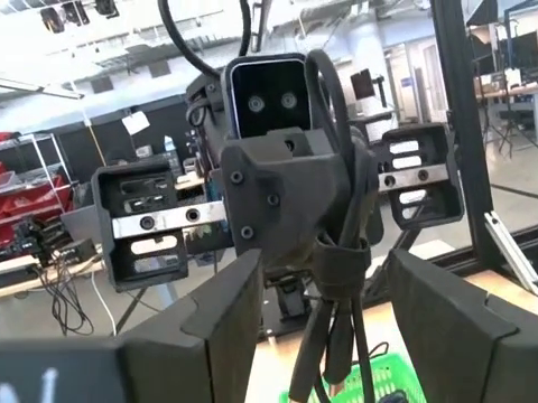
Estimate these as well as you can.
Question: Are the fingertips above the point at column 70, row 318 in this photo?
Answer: Yes.

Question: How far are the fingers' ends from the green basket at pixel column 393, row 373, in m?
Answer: About 0.380 m from the green basket at pixel column 393, row 373.

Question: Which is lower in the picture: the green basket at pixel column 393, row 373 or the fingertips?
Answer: The green basket at pixel column 393, row 373 is lower in the picture.

